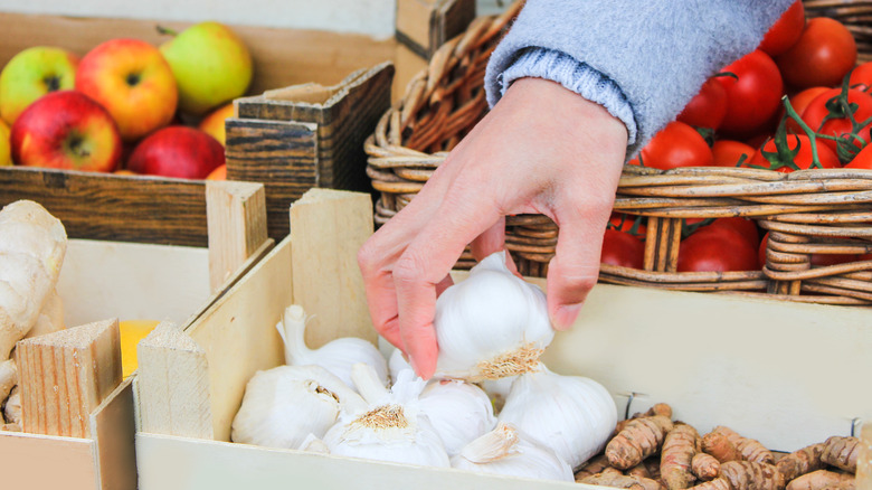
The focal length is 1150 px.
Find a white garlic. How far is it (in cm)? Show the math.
Pixel: (291, 406)
Endpoints: (233, 423), (352, 389)
Size in the image = √((352 − 233)² + (423 − 389)²) = 124 px
Real size ≈ 6.2 cm
Depth = focal length × real size / size in the image = 1150 × 6.2 / 124 = 57.5 cm
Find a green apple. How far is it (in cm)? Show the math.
Pixel: (208, 66)
Endpoints: (202, 22), (212, 107)
Size in the image = √((212 − 202)² + (107 − 22)²) = 86 px
Real size ≈ 7.2 cm
Depth = focal length × real size / size in the image = 1150 × 7.2 / 86 = 96.3 cm
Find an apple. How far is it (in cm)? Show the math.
Pixel: (66, 134)
Endpoints: (12, 129), (120, 140)
Size in the image = √((120 − 12)² + (140 − 129)²) = 109 px
Real size ≈ 7.7 cm
Depth = focal length × real size / size in the image = 1150 × 7.7 / 109 = 81.2 cm
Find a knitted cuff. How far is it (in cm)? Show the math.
Pixel: (572, 82)
Endpoints: (518, 58), (632, 109)
Size in the image = √((632 − 518)² + (109 − 58)²) = 125 px
Real size ≈ 5.9 cm
Depth = focal length × real size / size in the image = 1150 × 5.9 / 125 = 54.3 cm
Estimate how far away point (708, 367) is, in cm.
63.5
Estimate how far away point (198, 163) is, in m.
0.827
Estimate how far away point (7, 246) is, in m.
0.553
